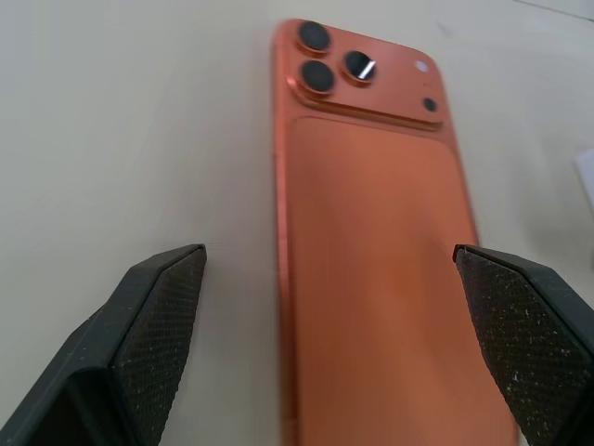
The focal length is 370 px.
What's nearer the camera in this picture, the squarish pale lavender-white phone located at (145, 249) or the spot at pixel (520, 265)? This photo doesn't show any squarish pale lavender-white phone.
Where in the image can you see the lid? I don't see any lid in this image.
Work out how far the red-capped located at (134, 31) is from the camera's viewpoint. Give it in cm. This image doesn't seem to have a red-capped in it.
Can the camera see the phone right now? yes
